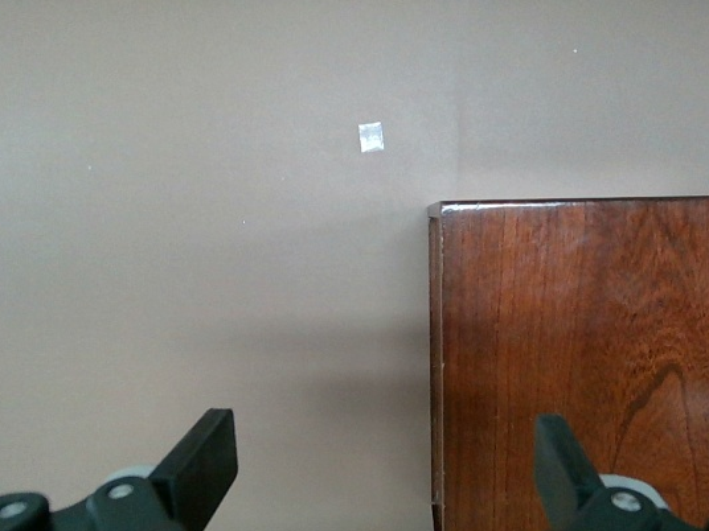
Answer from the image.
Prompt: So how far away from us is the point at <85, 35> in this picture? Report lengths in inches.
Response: 22.2

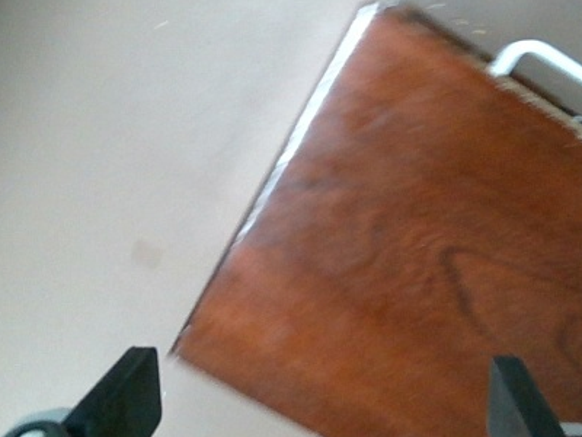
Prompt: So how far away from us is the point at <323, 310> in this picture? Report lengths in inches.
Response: 14.0

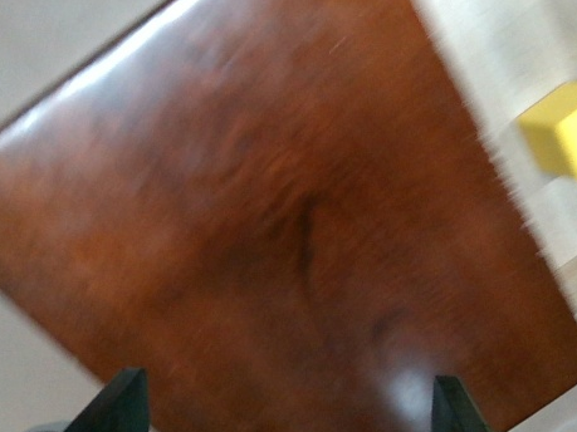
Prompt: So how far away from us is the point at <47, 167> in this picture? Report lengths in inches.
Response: 9.2

